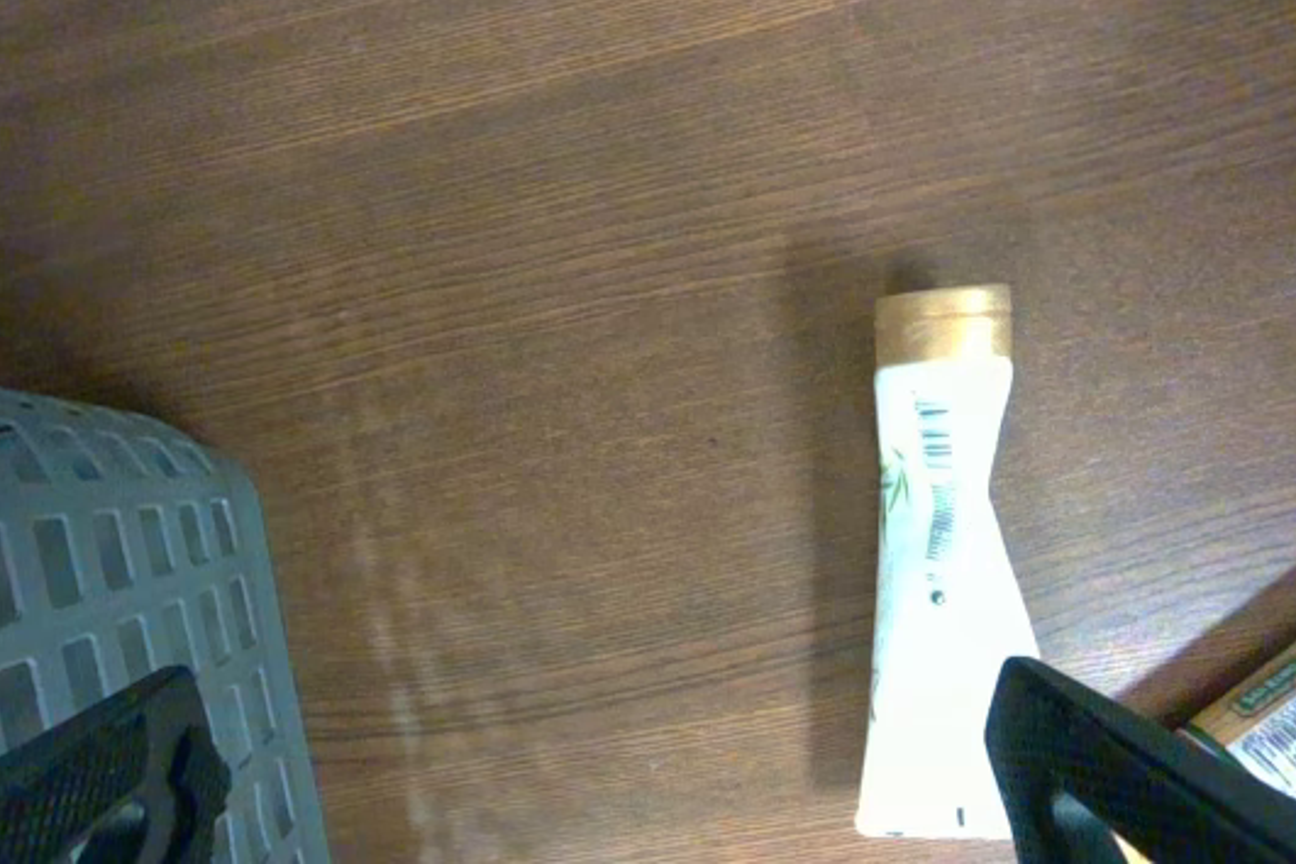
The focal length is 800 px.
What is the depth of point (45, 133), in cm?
37.9
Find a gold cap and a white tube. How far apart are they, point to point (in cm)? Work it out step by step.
Gold cap: at (950, 323), depth ≈ 29.1 cm
White tube: at (955, 628), depth ≈ 29.7 cm
Offset in the image plane ≈ 11.4 cm
Depth offset = 29.7 − 29.1 = 0.6 cm
Distance = √(offset in the image plane² + depth offset²) = √(11.4² + 0.6²) = 11.4 cm
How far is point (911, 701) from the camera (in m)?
0.304
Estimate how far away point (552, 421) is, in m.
0.348
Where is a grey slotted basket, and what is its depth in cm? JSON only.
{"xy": [45, 550], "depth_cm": 21.4}
